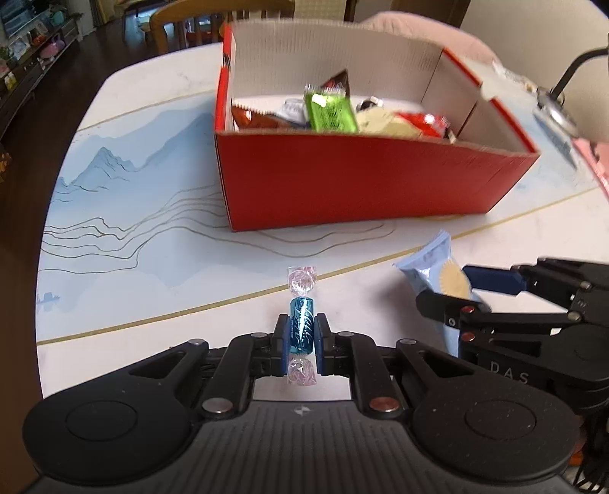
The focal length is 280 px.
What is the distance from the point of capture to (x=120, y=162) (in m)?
0.262

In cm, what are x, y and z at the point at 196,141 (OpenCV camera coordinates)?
(-11.5, -12.4, 28.4)

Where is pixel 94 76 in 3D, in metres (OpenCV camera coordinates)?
(-1.852, -1.582, 1.658)

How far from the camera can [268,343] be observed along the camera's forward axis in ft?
0.347

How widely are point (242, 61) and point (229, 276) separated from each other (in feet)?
0.825

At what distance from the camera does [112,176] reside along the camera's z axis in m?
0.253

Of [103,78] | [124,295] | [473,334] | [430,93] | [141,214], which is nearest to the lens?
[473,334]

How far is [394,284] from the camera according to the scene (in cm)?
23.0

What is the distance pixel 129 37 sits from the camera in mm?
2090

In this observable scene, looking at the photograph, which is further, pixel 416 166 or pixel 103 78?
pixel 103 78

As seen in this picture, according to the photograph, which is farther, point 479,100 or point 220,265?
point 479,100

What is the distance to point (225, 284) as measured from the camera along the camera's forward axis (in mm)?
216

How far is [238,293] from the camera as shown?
214mm

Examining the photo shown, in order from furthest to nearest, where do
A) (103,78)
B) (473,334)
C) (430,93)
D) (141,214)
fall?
(103,78)
(430,93)
(141,214)
(473,334)

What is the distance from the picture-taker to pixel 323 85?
29.5 cm

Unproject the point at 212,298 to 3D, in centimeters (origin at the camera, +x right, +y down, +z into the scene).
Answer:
(-6.8, 3.5, 21.0)

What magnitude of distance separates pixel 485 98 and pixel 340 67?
0.598 ft

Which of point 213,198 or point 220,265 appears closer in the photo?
point 220,265

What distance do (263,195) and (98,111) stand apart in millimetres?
341

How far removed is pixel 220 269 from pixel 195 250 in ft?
0.095

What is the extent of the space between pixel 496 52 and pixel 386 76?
3.341 ft

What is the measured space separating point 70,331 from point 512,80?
42.76 inches

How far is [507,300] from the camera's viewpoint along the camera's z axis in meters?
0.234
